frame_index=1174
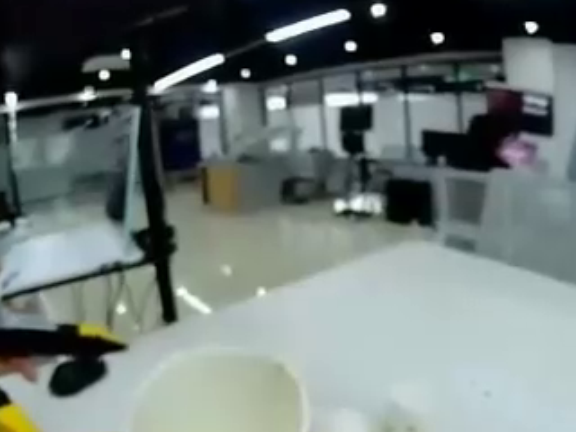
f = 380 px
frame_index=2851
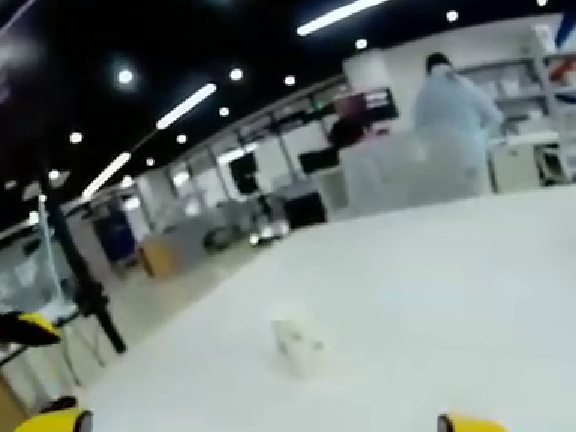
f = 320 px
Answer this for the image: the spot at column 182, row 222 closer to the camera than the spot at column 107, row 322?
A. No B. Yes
A.

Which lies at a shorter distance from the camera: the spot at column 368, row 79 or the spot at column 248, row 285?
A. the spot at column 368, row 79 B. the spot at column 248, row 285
B.

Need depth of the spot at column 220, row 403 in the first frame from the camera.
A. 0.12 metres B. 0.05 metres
A.

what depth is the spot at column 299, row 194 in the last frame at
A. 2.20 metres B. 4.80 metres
B.

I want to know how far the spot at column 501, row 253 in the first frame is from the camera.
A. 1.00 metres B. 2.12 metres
A.

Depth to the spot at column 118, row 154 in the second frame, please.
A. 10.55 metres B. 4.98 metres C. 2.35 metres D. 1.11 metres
B.

